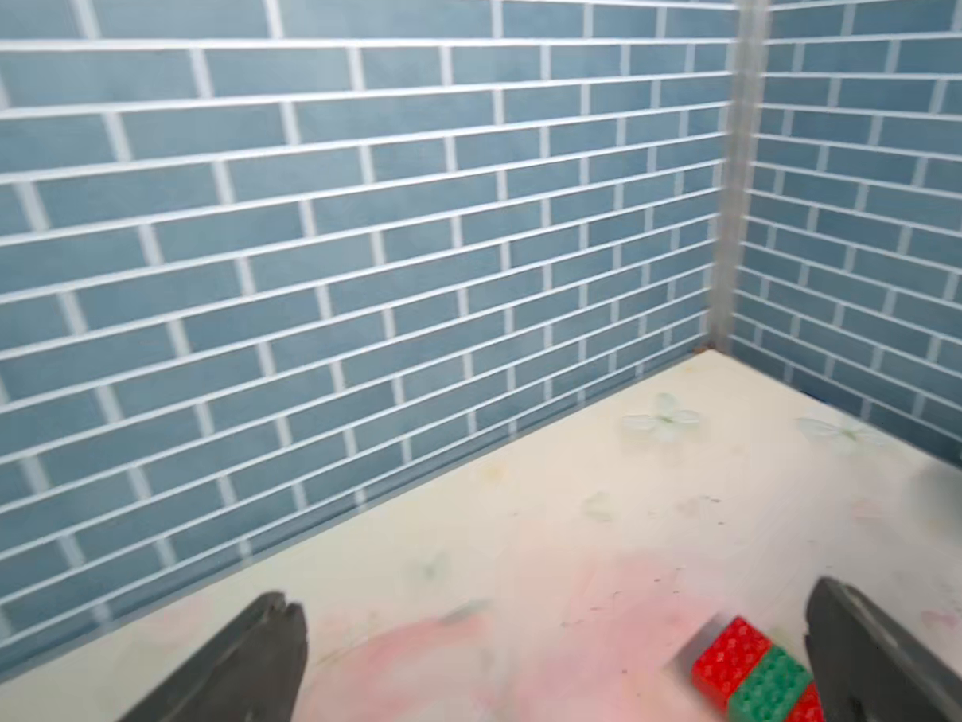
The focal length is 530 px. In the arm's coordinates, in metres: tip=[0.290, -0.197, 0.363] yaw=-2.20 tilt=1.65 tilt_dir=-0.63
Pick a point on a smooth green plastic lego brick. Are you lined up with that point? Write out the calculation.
Smooth green plastic lego brick: at (775, 684)
Spot straight below the gripper: below the image
Gap right in the image ≈ 0.159 m
Gap up in the image ≈ 0.191 m
Image right, in the arm's axes = (cos(yaw), sin(yaw)) = (cos(-2.20), sin(-2.20)) = (-0.589, -0.808)
Image up, in the arm's axes = (-sin(yaw), cos(yaw)) = (0.808, -0.589)
Move = gap right × image right + gap up × image up = 0.159 × (-0.589, -0.808) + 0.191 × (0.808, -0.589) = (0.061, -0.241) m
Goal = tip + move = (0.290, -0.197) + (0.061, -0.241) = (0.351, -0.438) m
Distance to move = √(0.061² + (-0.241)²) = 0.249 m
Lined up (within 0.02 m)? 0.249 ≥ 0.02, so no
